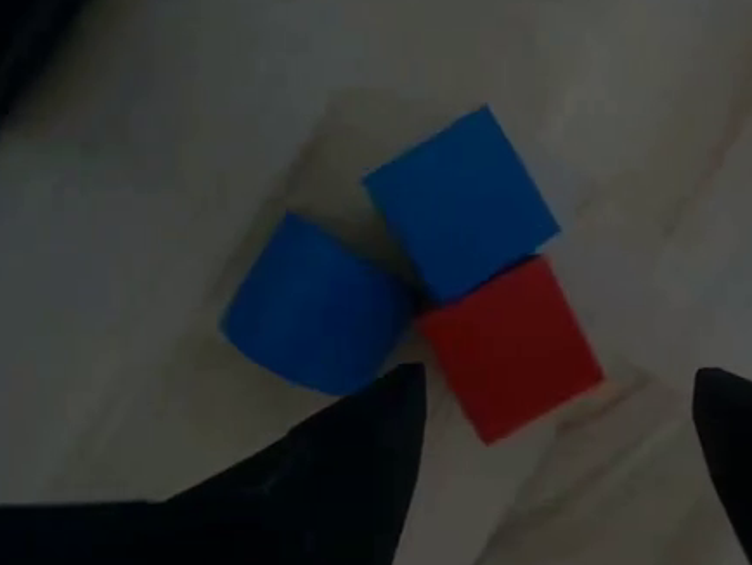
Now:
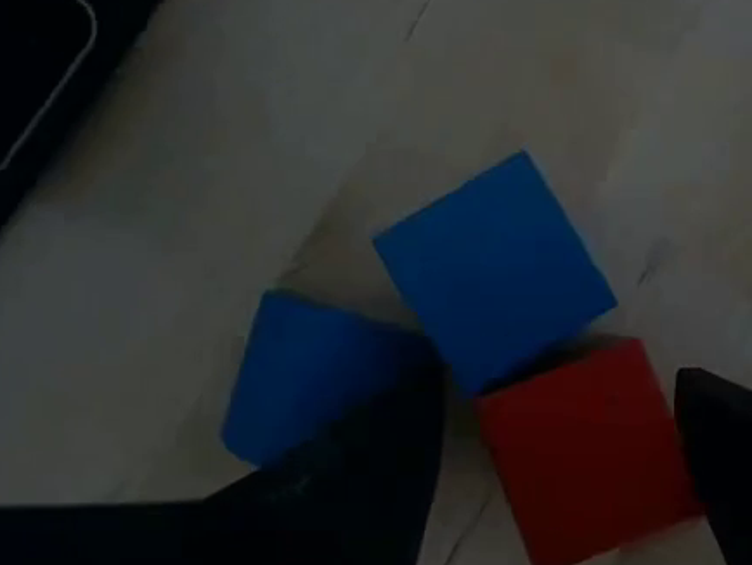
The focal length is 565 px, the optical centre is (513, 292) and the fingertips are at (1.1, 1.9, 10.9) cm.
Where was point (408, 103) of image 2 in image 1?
[376, 54]
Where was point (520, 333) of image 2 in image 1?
[486, 254]
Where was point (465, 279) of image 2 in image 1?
[442, 212]
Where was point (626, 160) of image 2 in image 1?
[566, 111]
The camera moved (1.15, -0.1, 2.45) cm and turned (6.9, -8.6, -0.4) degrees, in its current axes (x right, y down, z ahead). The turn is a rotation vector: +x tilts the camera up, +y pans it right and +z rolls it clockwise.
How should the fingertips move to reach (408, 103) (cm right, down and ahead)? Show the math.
In image 1: (376, 54)
Lens distortion: small
Without the rotation = (376, 54) rotated by (-6.9, 8.6, 0.4) degrees = (468, 135)
Parallax in x = 468 - 408 = 60 px
Pixels from centre = 468 - 513 = -45 px
Depth = (focal length * move right - pixels from centre * move ahead) / parallax = (565 * 1.15 - (-45) * 2.45) / 60 = (649.75 - (-110.25)) / 60 = 760 / 60 = 12.7 cm
Right of the camera = (x - centre x) * depth / focal length = (408 - 513) * 12.7 / 565 = -2.4 cm
Down from the camera = (y - centre y) * depth / focal length = (103 - 292) * 12.7 / 565 = -4.2 cm
From the fingertips = (right, down, depth) - fingertips = (-2.4, -4.2, 12.7) - (1.1, 1.9, 10.9) = (-3.5, -6.1, 1.8) cm
Between the fingers? no
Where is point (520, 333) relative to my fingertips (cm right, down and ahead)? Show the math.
In image 1: (486, 254)
Lens distortion: small
Without the rotation = (486, 254) rotated by (-6.9, 8.6, 0.4) degrees = (571, 322)
Parallax in x = 571 - 520 = 51 px
Pixels from centre = 571 - 513 = 58 px
Depth = (focal length * move right - pixels from centre * move ahead) / parallax = (565 * 1.15 - 58 * 2.45) / 51 = (649.75 - 142.1) / 51 = 507.65 / 51 = 10.0 cm
Right of the camera = (x - centre x) * depth / focal length = (520 - 513) * 10.0 / 565 = 0.1 cm
Down from the camera = (y - centre y) * depth / focal length = (333 - 292) * 10.0 / 565 = 0.7 cm
From the fingertips = (right, down, depth) - fingertips = (0.1, 0.7, 10.0) - (1.1, 1.9, 10.9) = (-1.0, -1.2, -0.9) cm
Between the fingers? maybe
